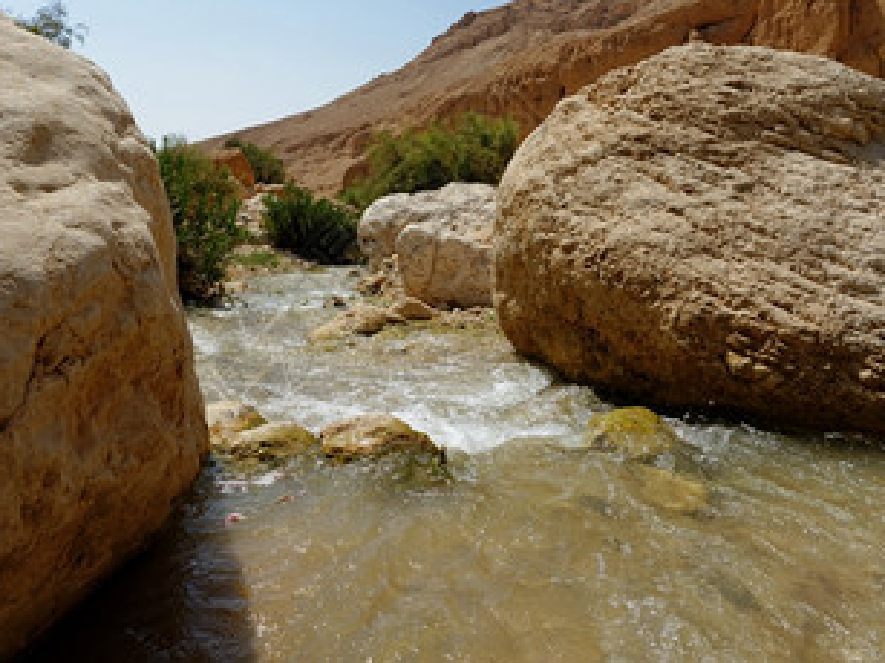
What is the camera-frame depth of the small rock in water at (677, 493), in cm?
286.5
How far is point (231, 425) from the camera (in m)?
3.550
